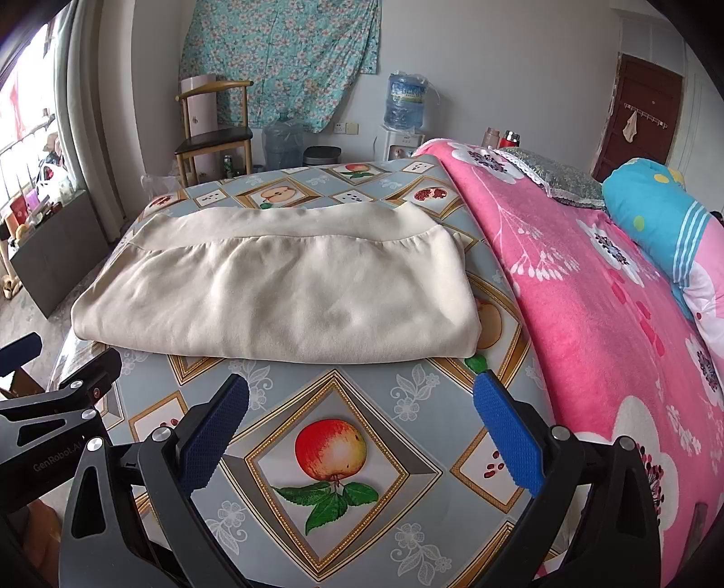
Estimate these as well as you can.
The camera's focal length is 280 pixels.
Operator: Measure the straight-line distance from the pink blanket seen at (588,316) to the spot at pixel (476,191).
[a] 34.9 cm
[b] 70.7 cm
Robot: [a]
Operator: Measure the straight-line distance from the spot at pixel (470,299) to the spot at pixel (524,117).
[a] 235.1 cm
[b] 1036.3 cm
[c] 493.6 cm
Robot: [a]
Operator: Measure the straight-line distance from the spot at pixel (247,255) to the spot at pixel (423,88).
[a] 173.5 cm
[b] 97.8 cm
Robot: [a]
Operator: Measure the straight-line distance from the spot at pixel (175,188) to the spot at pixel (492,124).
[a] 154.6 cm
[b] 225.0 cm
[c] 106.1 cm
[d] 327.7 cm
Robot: [b]
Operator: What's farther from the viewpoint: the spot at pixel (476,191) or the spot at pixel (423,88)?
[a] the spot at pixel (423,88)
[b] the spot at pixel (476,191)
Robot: [a]
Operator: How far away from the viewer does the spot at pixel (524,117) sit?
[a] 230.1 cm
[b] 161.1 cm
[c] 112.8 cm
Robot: [b]
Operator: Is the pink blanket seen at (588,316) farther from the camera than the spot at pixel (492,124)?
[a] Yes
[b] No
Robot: [b]
